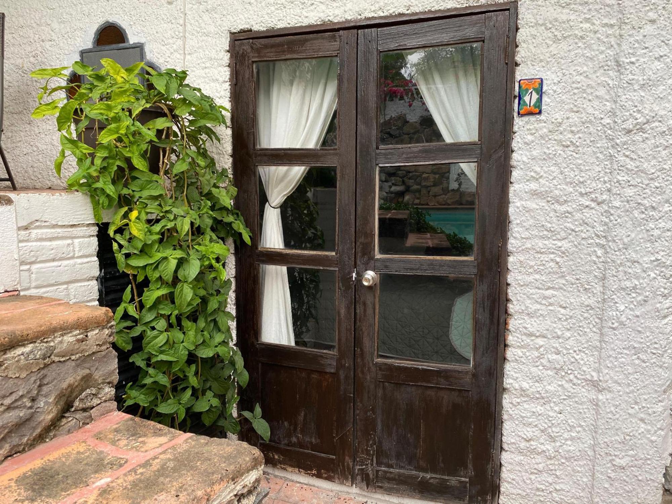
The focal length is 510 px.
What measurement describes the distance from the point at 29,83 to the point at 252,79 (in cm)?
164

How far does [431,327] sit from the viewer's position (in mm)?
2584

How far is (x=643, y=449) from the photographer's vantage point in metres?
2.27

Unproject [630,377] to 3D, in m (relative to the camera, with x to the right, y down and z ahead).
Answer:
(1.29, 0.55, 2.25)

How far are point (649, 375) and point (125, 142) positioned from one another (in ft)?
8.14

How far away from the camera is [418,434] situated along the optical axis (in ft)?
8.63

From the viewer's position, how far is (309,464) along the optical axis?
9.40ft

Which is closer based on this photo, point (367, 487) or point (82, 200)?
point (82, 200)

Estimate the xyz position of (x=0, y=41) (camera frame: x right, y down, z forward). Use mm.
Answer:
(-1801, -1132, 2744)

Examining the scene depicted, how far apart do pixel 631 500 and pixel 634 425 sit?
0.35 metres

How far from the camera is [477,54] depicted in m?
2.37

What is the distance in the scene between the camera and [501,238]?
2.40 meters

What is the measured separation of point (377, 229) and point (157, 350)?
3.96 ft

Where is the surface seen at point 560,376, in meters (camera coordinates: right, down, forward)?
(1.04, 0.57, 2.37)

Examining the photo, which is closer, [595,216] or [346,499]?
[595,216]

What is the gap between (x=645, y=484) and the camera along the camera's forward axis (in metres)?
2.28

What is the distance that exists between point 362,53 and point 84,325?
178 cm

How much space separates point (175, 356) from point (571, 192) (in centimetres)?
194

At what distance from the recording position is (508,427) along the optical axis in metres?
2.49

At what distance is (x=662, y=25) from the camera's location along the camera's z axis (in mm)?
2064

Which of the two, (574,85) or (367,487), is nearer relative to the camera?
(574,85)
